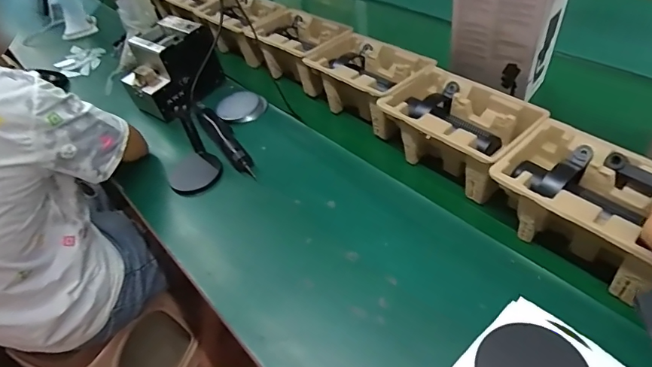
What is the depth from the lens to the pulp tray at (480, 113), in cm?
69.5
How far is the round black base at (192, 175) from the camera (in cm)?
81.2
